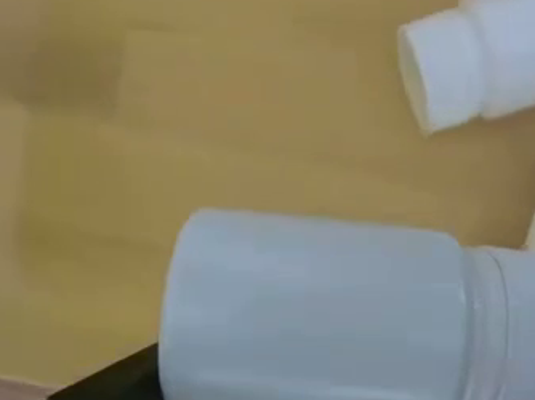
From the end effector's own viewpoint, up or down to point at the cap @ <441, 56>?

The answer is up.

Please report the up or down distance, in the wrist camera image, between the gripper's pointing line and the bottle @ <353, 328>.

Approximately 1.8 cm up.

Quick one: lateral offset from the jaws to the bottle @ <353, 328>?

Close to 0.3 cm to the left.

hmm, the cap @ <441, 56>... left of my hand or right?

For the cap @ <441, 56>, it's right.

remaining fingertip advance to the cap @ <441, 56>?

About 6.9 cm, forward only.

